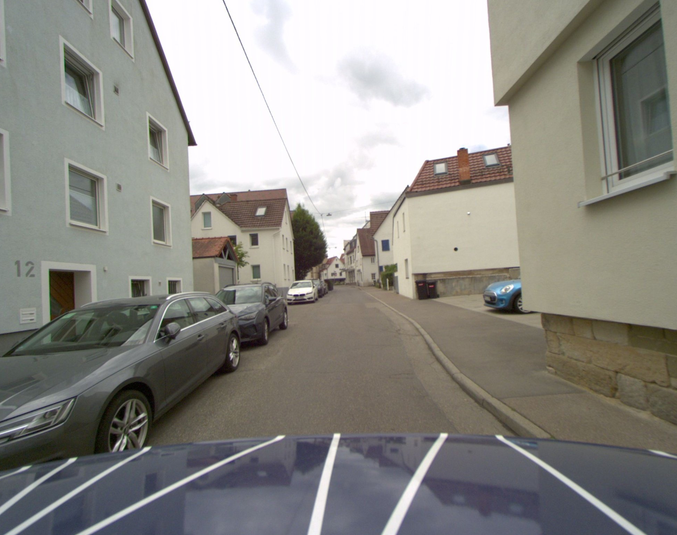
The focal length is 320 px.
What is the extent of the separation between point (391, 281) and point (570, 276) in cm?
2838

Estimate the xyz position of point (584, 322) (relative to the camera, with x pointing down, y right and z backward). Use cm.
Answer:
(57, 254, -326)

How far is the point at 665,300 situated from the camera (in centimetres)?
246

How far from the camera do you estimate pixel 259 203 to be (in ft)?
92.4

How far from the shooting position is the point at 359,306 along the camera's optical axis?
1727 cm

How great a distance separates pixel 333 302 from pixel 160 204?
1192 centimetres

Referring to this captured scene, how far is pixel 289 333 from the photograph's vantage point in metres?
9.78

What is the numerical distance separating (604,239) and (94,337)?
616 cm

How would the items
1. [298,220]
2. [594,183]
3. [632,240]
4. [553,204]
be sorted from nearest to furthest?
[632,240]
[594,183]
[553,204]
[298,220]

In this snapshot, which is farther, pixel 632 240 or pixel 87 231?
pixel 87 231

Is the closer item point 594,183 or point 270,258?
point 594,183

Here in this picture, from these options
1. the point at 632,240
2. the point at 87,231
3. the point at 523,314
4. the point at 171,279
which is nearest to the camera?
the point at 632,240

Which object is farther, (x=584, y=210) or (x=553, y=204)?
(x=553, y=204)

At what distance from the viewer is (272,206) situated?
27547 millimetres

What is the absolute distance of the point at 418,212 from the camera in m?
17.1

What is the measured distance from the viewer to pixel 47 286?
6660mm

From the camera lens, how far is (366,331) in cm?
952

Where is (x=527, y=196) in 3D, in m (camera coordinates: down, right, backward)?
(-0.91, 2.45, -4.14)

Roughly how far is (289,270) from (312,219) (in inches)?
478

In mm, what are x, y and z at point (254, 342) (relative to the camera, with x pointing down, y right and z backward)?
(1652, -1841, -6905)

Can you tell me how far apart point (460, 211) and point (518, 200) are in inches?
505

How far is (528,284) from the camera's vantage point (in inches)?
165

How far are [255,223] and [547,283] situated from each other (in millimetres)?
24109
